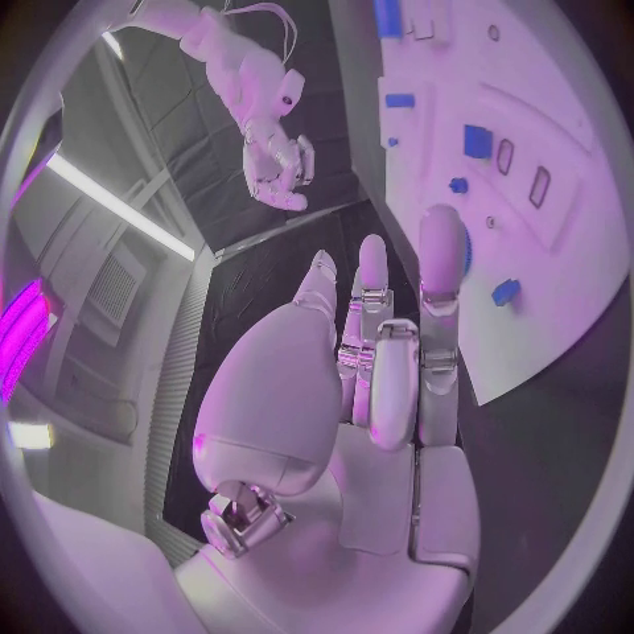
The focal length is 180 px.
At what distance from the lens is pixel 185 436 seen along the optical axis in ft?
2.55

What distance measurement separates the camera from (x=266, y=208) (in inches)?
46.68

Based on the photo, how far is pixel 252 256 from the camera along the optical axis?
124.1cm

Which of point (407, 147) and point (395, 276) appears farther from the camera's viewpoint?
point (395, 276)

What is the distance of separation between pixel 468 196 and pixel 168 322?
6.346 feet

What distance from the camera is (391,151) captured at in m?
0.26

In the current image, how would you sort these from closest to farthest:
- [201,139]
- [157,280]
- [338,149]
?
[201,139]
[338,149]
[157,280]

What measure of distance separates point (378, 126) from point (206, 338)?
4.064 feet

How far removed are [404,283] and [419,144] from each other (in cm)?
61.6

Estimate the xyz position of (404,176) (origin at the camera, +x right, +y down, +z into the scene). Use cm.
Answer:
(15.7, -20.8, 26.8)

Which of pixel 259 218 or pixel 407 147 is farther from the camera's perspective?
pixel 259 218

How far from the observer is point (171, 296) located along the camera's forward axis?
1.44 m

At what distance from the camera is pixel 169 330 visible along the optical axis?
4.163 feet

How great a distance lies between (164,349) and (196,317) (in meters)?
0.43

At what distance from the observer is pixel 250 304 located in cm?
103.8

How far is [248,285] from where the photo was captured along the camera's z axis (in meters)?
1.11

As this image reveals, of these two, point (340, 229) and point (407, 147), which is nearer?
point (407, 147)

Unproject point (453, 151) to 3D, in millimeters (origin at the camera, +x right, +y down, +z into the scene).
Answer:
(146, -145, 130)

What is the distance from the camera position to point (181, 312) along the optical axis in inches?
51.94

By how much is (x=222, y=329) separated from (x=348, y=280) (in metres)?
0.79

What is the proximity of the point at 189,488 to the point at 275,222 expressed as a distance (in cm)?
149.8

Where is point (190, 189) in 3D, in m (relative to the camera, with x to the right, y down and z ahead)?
(-0.904, -0.727, 0.955)

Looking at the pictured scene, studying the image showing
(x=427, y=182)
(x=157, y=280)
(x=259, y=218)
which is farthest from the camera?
(x=157, y=280)
